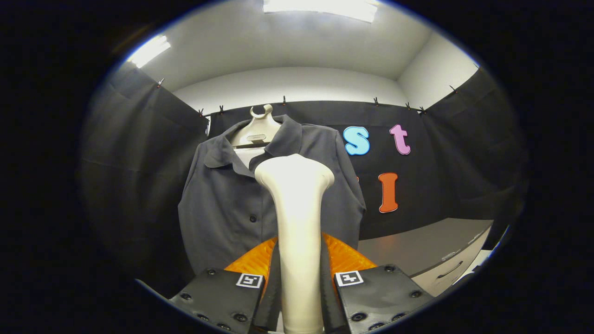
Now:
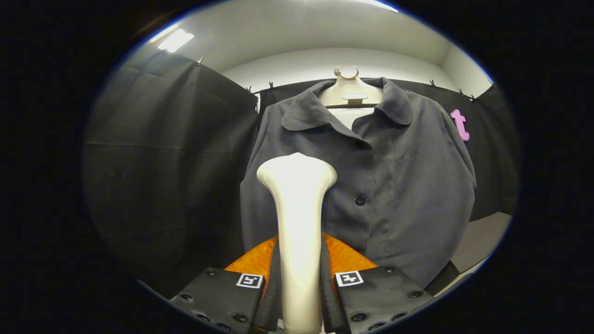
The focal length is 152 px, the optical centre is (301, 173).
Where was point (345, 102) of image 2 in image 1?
[250, 142]
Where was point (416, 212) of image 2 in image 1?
hidden
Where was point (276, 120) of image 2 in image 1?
[202, 157]
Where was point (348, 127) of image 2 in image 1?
[246, 165]
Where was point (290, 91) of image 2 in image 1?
[236, 115]
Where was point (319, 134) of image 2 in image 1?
[228, 170]
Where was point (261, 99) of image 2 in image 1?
[211, 122]
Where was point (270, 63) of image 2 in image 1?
[225, 83]
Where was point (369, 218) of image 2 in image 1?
[259, 231]
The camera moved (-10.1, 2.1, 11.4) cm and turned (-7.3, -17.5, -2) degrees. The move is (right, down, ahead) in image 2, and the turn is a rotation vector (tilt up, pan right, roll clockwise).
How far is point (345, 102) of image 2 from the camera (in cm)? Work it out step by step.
Same point in image 1: (250, 142)
Lens distortion: too large to triangulate
Depth by eye: about 27.4 cm
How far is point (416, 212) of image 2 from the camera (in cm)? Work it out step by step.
Same point in image 1: hidden, so can't triangulate
Depth by eye: about 18.5 cm
